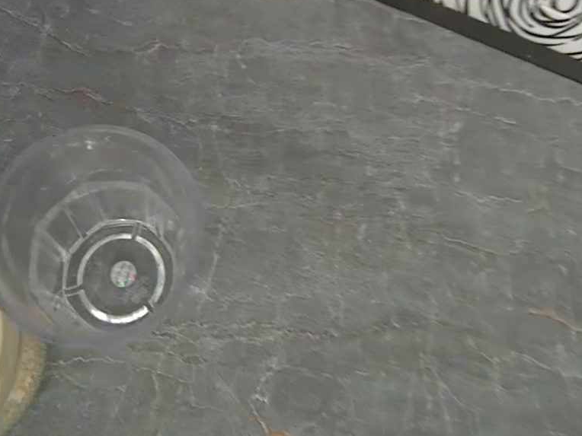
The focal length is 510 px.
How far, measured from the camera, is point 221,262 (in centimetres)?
29.5

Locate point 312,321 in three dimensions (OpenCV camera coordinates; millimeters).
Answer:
(12, 54, 295)

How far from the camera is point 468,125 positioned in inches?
13.99

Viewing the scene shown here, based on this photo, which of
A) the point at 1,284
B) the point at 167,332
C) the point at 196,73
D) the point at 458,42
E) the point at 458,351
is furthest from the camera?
the point at 458,42

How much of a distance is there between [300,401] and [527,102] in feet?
0.833

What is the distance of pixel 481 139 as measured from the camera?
353mm

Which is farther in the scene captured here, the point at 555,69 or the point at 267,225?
the point at 555,69

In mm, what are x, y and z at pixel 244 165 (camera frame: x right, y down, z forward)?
(-29, -31, 315)

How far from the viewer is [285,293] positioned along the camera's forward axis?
297mm

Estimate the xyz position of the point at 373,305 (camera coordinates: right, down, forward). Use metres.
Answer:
(0.048, 0.047, 0.305)

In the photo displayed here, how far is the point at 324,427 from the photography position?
0.280 metres

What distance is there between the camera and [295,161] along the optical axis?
0.322m

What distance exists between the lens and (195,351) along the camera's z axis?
0.279 meters

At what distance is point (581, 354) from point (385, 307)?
0.412 feet

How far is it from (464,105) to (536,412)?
187 millimetres

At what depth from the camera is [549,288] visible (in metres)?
0.330

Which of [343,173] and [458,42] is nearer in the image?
[343,173]

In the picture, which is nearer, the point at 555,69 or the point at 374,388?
the point at 374,388

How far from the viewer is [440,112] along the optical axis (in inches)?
13.93

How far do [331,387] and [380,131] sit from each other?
0.155 meters

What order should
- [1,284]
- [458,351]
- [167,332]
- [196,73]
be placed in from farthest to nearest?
1. [196,73]
2. [458,351]
3. [167,332]
4. [1,284]

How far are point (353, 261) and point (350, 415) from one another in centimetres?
8.0

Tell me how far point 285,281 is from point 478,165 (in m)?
0.154
